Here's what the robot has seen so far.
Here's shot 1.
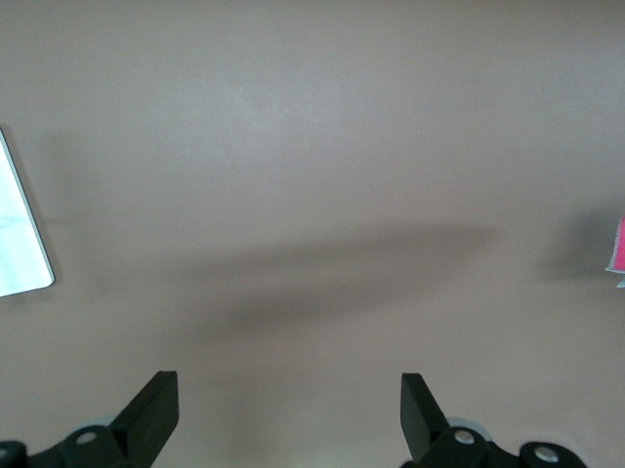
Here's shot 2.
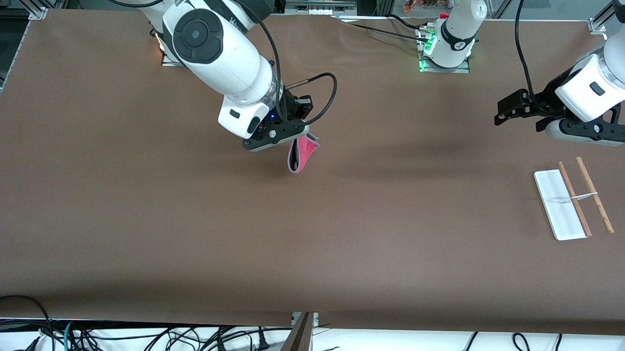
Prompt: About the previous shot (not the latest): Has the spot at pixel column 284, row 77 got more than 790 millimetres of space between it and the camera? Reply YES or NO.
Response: NO

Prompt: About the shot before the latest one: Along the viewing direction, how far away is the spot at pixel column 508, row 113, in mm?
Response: 599 millimetres

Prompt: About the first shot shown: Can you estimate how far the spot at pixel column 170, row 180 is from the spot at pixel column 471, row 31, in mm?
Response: 505 millimetres

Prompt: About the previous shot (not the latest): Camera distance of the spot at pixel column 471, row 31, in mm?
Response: 569 millimetres

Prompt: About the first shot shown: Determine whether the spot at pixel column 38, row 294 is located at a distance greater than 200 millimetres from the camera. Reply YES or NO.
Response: YES

